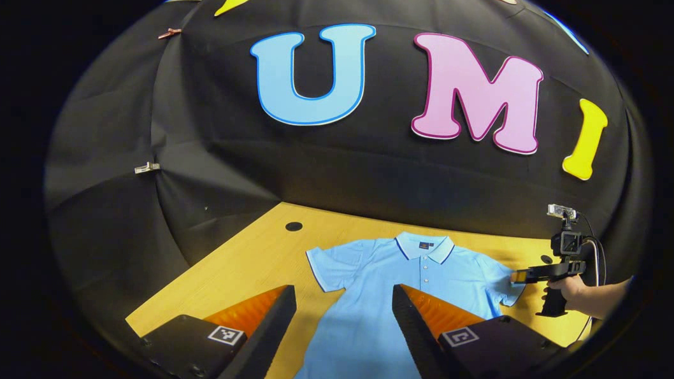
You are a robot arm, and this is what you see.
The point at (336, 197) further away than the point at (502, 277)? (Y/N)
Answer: Y
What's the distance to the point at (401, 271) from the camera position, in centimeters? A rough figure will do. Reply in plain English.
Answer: Along the camera's viewing axis, the point at (401, 271) is 42 cm out.
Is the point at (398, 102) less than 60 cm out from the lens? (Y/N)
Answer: Y
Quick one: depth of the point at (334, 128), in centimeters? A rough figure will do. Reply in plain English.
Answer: The z-distance from the camera to the point at (334, 128) is 48 cm.
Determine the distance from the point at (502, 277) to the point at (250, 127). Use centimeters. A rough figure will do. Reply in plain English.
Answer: Straight-line distance, the point at (502, 277) to the point at (250, 127): 82 cm.
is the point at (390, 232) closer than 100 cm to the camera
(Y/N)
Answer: Y
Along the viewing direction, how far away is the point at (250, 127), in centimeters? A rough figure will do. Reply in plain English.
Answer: Looking through the camera, the point at (250, 127) is about 54 cm away.
